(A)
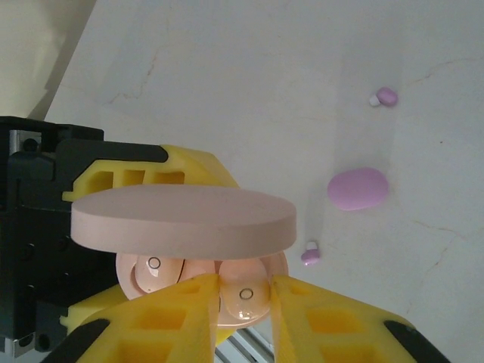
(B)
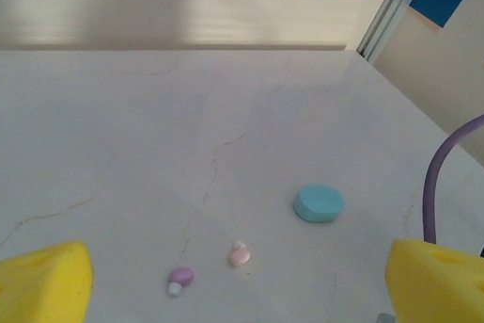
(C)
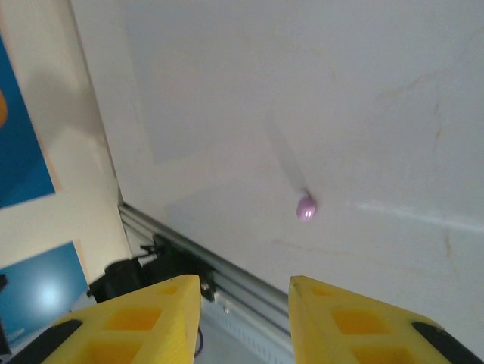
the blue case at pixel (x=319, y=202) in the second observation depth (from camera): 0.435m
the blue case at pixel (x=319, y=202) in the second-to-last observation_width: 0.062m
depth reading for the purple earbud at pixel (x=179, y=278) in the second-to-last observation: 0.333m
